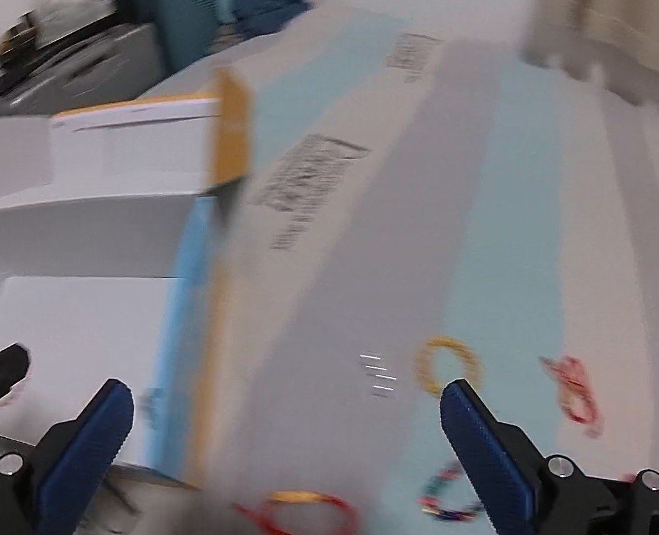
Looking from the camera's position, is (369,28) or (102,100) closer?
(102,100)

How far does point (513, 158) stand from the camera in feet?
1.942

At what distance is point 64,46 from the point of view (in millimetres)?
619

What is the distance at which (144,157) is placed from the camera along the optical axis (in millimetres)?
504

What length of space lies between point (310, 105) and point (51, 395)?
0.622 meters

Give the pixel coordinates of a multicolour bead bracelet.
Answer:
[451,495]

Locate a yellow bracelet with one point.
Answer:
(448,365)

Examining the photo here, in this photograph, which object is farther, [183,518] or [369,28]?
[369,28]

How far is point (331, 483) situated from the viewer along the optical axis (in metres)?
0.275

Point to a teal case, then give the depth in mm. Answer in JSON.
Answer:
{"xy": [188, 12], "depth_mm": 803}

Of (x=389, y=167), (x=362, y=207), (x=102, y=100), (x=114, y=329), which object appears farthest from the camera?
(x=102, y=100)

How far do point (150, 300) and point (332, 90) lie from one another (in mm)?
552

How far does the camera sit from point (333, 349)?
13.85 inches

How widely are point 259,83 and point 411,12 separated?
589 mm

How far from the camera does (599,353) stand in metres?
0.355

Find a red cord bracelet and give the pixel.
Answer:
[312,520]

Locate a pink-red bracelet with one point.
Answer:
(572, 387)

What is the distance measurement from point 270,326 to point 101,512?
0.802 feet

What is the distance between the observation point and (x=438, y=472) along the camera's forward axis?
0.924 feet

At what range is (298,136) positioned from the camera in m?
0.596

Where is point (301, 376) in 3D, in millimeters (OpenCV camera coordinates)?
(-24, 98, 332)

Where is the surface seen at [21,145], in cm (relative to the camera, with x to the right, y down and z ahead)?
(-43.8, -18.5, 39.9)
